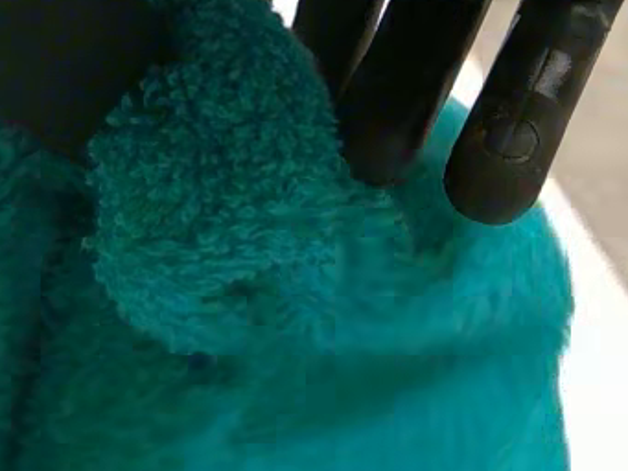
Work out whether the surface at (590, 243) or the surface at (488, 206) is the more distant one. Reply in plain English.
The surface at (590, 243) is deeper.
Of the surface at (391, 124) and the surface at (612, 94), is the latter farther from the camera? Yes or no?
yes
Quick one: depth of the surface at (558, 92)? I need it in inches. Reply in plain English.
5 inches, roughly.
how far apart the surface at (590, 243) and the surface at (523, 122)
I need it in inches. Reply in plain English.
Somewhere around 24 inches.
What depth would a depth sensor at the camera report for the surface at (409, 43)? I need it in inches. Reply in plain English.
The surface at (409, 43) sits about 5 inches away.
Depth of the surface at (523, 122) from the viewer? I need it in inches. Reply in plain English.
Maybe 5 inches.
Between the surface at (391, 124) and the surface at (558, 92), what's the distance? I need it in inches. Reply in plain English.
Roughly 1 inch.
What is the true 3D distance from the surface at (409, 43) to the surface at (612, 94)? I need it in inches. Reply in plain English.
Straight line: 26 inches.
